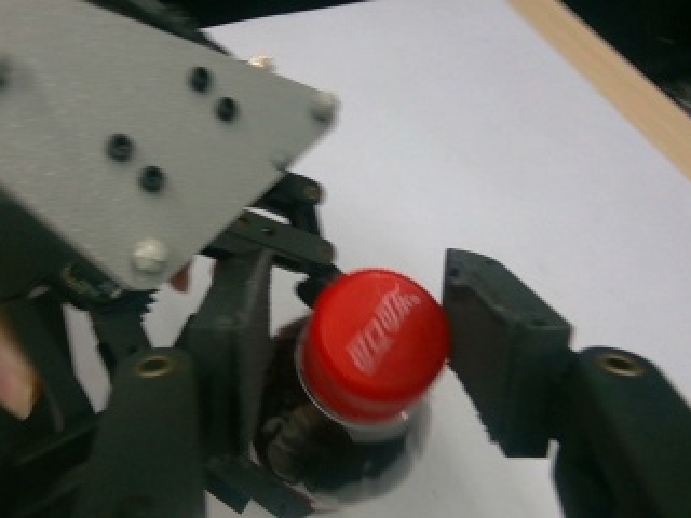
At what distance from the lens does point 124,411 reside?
68 millimetres

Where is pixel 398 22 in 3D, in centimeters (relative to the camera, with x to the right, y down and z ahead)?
(5.4, -24.2, 48.4)

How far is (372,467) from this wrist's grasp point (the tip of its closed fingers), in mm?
57

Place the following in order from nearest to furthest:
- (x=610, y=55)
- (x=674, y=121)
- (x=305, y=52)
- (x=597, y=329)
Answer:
(x=597, y=329) < (x=305, y=52) < (x=674, y=121) < (x=610, y=55)

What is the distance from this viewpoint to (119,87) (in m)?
0.07

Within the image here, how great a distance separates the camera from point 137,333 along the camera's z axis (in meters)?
0.11

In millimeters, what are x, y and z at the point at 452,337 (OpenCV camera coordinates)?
(22, 17, 101)

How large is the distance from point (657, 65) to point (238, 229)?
1.69 m

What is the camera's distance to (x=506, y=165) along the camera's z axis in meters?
0.40

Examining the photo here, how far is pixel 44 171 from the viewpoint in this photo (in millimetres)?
59

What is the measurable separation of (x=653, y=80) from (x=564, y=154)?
1365mm

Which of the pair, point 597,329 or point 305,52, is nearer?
point 597,329

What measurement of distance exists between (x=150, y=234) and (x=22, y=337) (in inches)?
1.93

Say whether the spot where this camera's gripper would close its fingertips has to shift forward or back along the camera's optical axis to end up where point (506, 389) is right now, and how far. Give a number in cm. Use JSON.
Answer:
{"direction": "back", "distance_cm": 1.9}

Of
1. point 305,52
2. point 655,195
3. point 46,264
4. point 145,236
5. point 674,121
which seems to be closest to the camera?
point 145,236

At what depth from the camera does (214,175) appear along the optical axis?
7.3 cm

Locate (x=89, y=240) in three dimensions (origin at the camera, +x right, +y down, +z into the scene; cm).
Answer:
(-3.5, -0.2, 6.2)

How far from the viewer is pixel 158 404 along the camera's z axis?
0.07m

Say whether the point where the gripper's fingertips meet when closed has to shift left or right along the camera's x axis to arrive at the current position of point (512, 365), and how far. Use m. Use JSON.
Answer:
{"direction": "right", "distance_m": 0.030}

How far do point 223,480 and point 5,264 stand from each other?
8.0 cm

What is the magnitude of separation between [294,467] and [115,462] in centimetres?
8.3

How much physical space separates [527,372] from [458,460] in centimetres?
20.3

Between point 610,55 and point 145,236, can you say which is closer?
point 145,236

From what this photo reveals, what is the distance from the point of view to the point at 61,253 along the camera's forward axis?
0.09 metres

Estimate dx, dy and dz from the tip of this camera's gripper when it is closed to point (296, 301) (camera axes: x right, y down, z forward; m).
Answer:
(-0.034, 0.021, 0.194)

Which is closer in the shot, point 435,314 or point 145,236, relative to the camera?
point 145,236

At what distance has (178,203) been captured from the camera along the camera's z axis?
0.07 metres
